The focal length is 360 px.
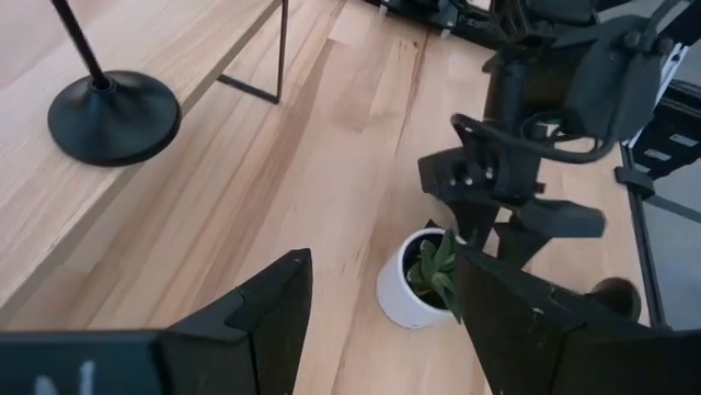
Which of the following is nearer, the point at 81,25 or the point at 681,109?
the point at 81,25

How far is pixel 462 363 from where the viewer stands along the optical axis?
0.34 meters

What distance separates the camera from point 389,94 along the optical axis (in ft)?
1.58

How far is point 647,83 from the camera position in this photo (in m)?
0.23

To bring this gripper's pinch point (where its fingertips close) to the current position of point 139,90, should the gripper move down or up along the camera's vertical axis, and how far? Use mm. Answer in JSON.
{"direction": "up", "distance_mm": 83}

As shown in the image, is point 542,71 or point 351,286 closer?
point 542,71

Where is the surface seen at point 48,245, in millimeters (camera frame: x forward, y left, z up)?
(173, 151, -22)

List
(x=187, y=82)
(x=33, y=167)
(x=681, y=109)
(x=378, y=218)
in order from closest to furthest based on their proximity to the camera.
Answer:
1. (x=33, y=167)
2. (x=187, y=82)
3. (x=378, y=218)
4. (x=681, y=109)

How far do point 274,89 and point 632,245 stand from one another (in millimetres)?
500

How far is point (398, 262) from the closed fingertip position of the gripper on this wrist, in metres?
0.19

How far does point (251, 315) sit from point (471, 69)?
57.2 centimetres

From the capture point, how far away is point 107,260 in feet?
1.01

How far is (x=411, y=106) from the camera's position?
18.95 inches

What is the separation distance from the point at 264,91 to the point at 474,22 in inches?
14.56

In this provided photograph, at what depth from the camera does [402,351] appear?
1.079ft

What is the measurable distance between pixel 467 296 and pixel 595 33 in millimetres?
228

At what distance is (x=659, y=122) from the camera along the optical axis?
1.991ft

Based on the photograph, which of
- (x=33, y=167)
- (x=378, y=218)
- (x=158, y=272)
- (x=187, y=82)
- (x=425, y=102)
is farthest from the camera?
(x=425, y=102)

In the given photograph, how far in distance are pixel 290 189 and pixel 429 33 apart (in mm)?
370

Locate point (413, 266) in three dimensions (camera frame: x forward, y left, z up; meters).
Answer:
(0.300, -0.051, -0.055)

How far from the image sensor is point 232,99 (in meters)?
0.42

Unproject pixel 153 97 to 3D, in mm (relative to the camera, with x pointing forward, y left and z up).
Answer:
(210, 119, 62)

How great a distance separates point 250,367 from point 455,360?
1.068 ft

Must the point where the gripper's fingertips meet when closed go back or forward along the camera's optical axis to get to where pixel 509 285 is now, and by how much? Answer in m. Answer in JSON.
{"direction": "back", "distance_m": 0.033}

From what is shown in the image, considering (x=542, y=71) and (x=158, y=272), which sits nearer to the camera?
(x=542, y=71)

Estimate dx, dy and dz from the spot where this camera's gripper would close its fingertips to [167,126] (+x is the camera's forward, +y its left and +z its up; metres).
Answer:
(0.099, 0.121, 0.063)

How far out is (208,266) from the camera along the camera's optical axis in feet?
1.07
